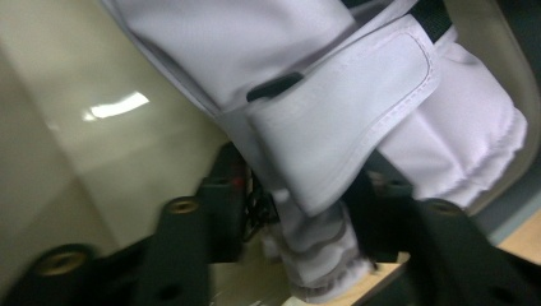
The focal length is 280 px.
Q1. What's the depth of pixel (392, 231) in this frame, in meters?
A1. 0.076 m

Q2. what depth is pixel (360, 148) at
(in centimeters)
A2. 9.2 cm

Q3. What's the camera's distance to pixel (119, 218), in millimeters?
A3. 126 mm

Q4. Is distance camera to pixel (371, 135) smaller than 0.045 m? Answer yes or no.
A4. No

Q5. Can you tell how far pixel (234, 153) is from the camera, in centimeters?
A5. 9.9 cm

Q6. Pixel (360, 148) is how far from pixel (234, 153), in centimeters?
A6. 4.4 cm

